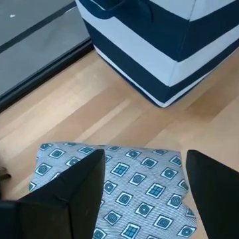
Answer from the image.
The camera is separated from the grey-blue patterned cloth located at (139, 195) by 28.2cm.
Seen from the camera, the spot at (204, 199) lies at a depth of 8.5cm.
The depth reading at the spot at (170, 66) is 27.8cm.
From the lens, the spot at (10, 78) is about 147.4cm away.
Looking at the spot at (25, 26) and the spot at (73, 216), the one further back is the spot at (25, 26).
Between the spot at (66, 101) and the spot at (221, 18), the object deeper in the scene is the spot at (66, 101).
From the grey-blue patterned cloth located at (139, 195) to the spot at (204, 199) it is 20.8cm.
